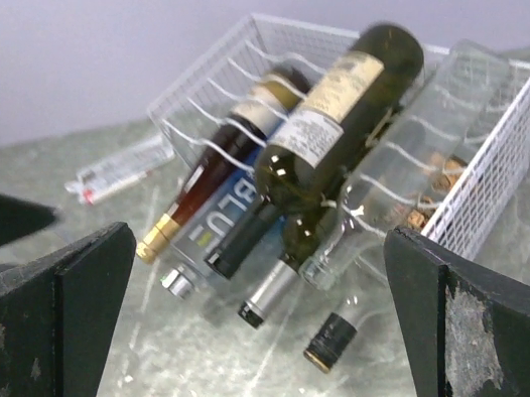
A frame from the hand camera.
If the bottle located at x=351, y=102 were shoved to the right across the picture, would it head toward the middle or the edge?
the edge
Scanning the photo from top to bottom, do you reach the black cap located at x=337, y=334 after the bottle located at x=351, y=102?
yes
